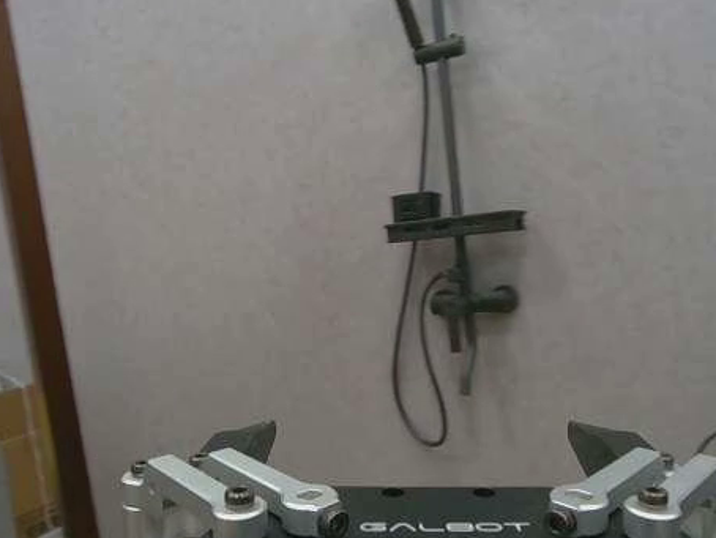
Q1. Which is the closer of the two, the point at column 481, row 448 or the rack post seen at column 22, row 256? Tell me briefly.
A1. The rack post seen at column 22, row 256 is nearer the lens.

Q2. Which is the closer of the two, the point at column 292, row 37 or the point at column 142, row 163? Tell me briefly.
A2. Should be the point at column 292, row 37.

Q3. Looking at this photo, what's the depth of the point at column 317, row 429? Roughly is fine. Tell me briefly.
A3. The point at column 317, row 429 sits about 1.6 m away.

